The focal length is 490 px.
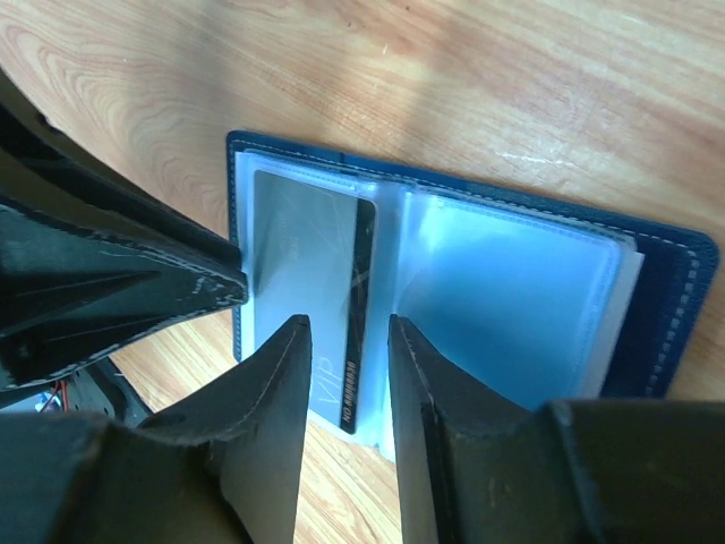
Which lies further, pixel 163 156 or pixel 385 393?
pixel 163 156

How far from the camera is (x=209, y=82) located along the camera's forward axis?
0.617 feet

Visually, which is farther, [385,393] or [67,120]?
[67,120]

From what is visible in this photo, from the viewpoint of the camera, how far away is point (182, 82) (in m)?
0.20

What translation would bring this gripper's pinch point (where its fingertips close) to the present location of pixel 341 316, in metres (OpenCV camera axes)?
(0.003, -0.003, 0.010)

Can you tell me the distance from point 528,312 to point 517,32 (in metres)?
0.07

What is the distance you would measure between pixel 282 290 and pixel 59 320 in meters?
0.07

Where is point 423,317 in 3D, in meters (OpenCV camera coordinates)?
(0.018, 0.013, 0.143)

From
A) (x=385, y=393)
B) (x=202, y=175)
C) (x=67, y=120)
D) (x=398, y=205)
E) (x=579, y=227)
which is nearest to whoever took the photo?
(x=579, y=227)

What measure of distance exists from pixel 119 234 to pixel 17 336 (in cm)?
4.6

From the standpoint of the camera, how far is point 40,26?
0.26 meters

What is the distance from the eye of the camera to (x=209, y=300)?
174 millimetres

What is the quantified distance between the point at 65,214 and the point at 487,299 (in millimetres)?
116

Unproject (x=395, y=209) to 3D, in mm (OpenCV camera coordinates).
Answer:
(10, -18, 140)

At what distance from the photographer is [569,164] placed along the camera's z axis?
117 millimetres

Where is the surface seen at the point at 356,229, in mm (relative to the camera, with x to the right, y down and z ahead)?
(-2, -13, 147)

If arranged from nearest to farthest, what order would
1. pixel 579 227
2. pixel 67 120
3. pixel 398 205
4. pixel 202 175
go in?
pixel 579 227 < pixel 398 205 < pixel 202 175 < pixel 67 120

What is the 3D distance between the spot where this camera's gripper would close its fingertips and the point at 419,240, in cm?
3.8

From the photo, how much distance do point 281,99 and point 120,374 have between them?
239 millimetres

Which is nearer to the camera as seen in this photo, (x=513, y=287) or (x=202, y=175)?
(x=513, y=287)

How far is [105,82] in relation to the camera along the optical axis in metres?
0.23

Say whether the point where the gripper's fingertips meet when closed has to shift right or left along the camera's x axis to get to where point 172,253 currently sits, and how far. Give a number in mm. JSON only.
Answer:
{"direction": "left", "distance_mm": 51}

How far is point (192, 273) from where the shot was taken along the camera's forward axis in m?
0.16

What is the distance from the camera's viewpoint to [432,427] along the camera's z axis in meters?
0.07

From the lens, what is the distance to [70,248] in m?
0.14

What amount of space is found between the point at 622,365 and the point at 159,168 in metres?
0.20

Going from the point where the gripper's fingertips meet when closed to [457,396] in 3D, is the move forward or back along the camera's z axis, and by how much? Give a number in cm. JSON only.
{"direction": "back", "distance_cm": 6.5}
